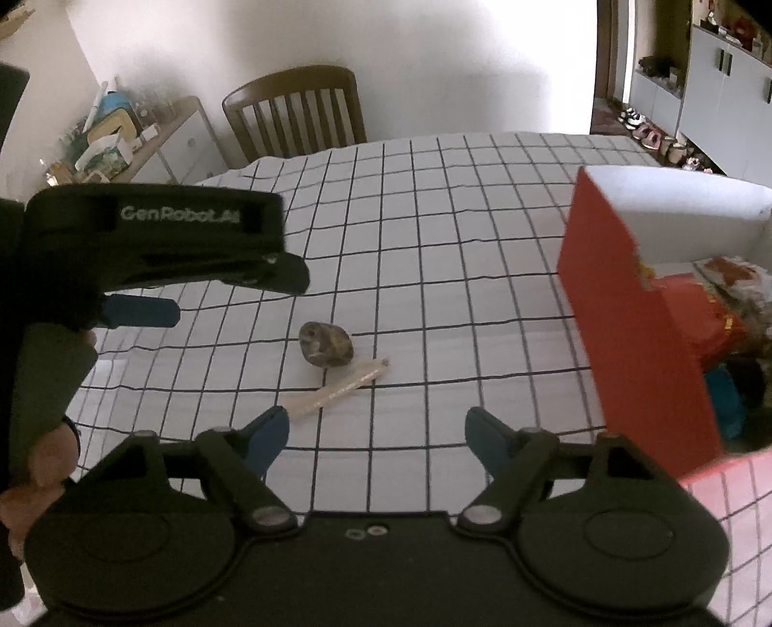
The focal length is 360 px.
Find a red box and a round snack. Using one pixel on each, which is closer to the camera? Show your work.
Red box: pixel (637, 309), depth ≈ 15.9 cm
Round snack: pixel (327, 344), depth ≈ 25.0 cm
Comparison: 15.9 < 25.0
Closer: red box
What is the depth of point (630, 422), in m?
0.168
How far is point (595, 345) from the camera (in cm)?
21.9
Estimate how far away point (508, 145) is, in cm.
41.0
